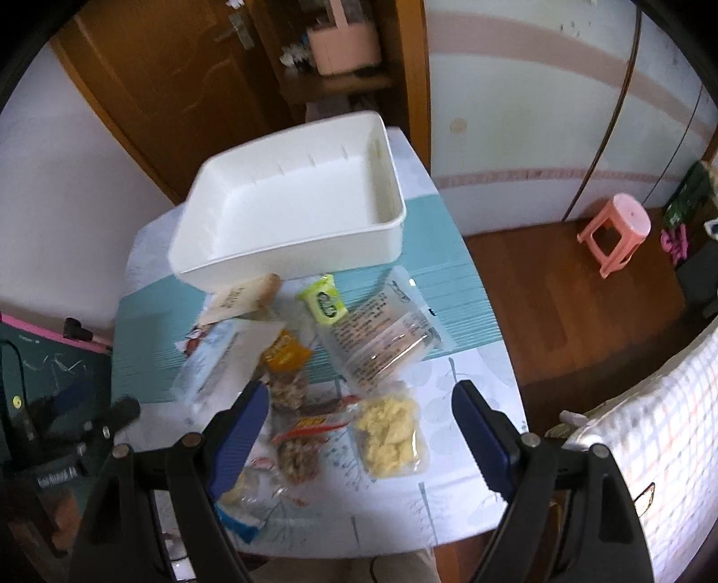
Need depth of pixel <515, 171> from the camera. Reply in plain English. I'd estimate 73.6 cm.
How far from the camera would you say pixel <412, 514> is? Reply in plain English. Approximately 22.7 cm.
What is the distance between pixel <483, 125> and pixel <515, 171>, measured point to point? Reply in plain English. Straight line: 25.3 cm.
